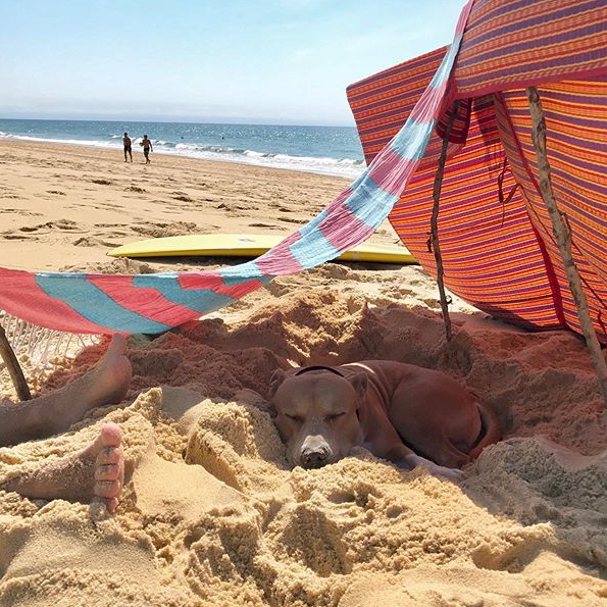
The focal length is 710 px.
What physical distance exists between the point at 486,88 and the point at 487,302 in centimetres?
238

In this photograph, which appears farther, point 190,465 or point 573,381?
point 573,381

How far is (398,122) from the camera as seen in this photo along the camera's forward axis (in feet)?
13.8

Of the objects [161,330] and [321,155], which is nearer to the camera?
[161,330]

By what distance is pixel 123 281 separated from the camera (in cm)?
310

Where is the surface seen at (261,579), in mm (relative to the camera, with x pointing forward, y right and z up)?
(2079, -121, -802)

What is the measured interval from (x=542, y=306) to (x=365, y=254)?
93.0 inches

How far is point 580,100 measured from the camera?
2703 mm

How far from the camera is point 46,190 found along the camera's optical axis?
11593 mm

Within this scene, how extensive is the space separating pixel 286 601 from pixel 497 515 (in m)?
0.73

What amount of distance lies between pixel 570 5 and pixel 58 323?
2619mm

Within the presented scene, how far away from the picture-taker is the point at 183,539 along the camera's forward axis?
216 cm

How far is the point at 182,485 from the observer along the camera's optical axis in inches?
94.8

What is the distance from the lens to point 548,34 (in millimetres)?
2554

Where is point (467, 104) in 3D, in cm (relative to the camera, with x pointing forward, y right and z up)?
(344, 79, 96)

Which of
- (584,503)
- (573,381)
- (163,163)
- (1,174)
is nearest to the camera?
(584,503)

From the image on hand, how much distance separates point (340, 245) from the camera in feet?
10.9

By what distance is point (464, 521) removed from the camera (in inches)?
86.9

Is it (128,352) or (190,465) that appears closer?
(190,465)

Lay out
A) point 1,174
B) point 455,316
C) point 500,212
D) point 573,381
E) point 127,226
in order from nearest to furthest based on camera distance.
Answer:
point 573,381
point 500,212
point 455,316
point 127,226
point 1,174

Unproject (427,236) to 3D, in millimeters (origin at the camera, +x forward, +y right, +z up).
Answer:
(4674, 815, 441)

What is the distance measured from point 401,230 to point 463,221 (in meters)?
0.47

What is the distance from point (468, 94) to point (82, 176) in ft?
44.0
